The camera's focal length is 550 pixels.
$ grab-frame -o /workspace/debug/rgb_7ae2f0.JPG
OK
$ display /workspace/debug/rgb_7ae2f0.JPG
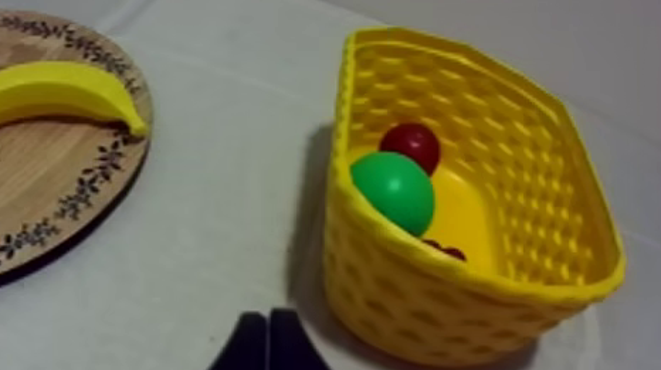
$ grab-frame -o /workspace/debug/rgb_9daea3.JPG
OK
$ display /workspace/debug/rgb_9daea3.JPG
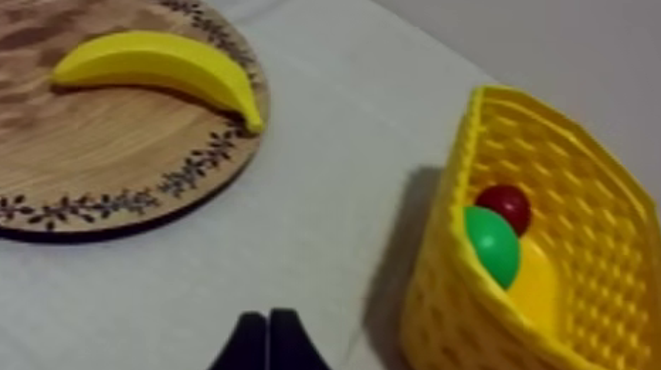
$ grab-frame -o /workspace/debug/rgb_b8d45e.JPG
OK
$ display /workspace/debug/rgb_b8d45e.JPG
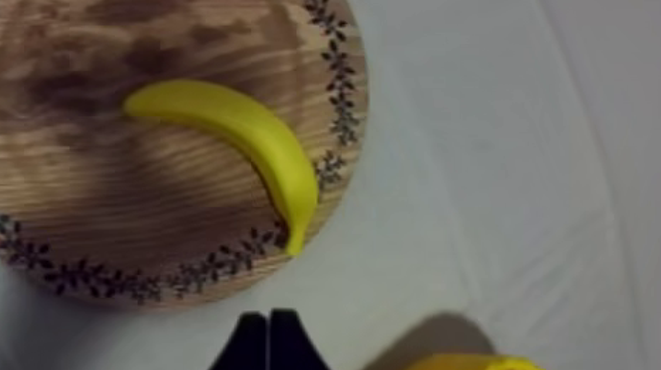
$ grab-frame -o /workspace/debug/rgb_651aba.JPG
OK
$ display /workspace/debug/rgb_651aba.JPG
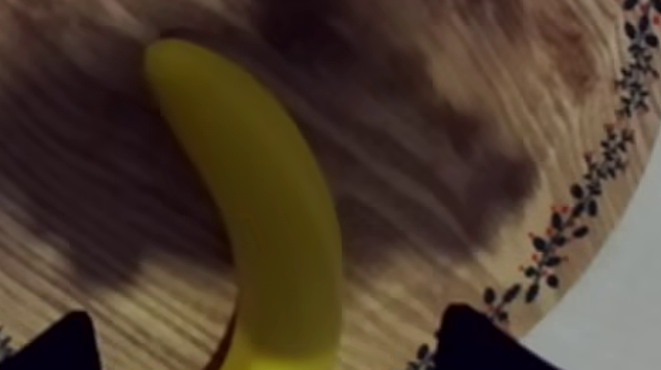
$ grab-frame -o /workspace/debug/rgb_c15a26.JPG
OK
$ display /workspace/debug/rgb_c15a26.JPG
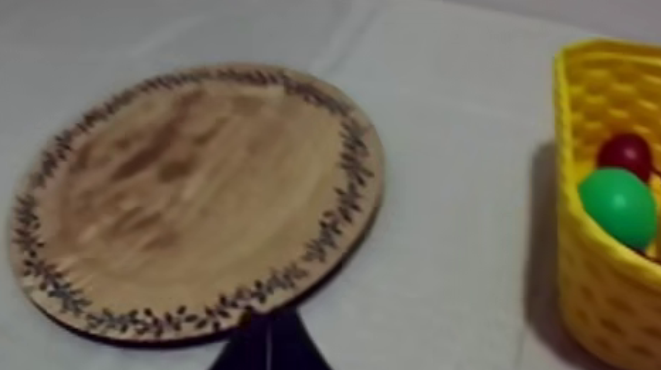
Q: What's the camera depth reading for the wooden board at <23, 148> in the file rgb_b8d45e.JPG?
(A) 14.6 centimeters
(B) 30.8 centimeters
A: (B) 30.8 centimeters
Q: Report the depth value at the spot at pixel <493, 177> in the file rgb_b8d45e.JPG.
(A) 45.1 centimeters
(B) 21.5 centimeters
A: (A) 45.1 centimeters
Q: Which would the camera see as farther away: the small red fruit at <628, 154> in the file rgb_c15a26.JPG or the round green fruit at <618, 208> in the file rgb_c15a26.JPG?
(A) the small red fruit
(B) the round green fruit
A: (A) the small red fruit
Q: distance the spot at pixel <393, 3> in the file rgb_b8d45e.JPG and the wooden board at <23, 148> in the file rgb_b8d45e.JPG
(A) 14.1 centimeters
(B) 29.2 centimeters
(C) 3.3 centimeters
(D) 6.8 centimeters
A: (B) 29.2 centimeters
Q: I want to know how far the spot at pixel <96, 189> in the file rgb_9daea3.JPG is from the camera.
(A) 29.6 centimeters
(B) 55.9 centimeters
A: (A) 29.6 centimeters
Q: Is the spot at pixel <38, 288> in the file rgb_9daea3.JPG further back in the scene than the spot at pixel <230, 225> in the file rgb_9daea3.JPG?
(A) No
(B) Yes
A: (A) No
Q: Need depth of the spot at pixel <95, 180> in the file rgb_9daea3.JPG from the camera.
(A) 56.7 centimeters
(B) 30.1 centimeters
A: (B) 30.1 centimeters
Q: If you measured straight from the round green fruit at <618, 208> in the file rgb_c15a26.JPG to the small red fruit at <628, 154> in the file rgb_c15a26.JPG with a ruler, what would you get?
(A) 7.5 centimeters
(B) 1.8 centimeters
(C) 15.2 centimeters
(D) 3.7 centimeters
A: (A) 7.5 centimeters
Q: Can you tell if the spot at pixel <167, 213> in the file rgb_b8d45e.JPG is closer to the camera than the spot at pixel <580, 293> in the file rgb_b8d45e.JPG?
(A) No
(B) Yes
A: (B) Yes
